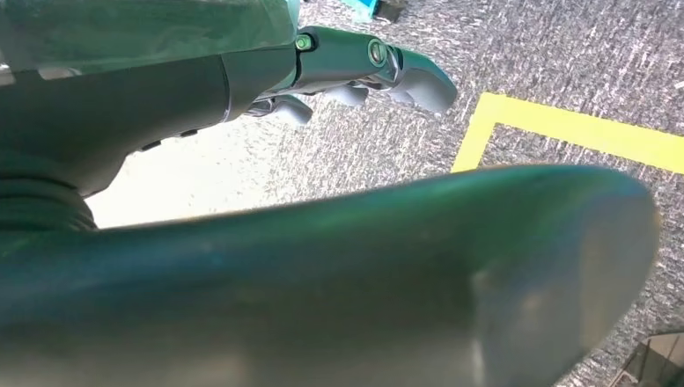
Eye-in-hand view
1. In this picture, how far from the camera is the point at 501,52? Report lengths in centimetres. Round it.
~64cm.
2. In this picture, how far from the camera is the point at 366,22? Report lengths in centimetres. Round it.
~87cm.
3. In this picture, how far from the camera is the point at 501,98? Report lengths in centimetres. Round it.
~63cm.
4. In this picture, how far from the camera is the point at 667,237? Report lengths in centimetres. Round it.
~46cm.
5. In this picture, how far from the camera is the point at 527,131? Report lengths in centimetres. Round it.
~59cm.
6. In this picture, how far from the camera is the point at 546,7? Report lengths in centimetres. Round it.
~59cm.
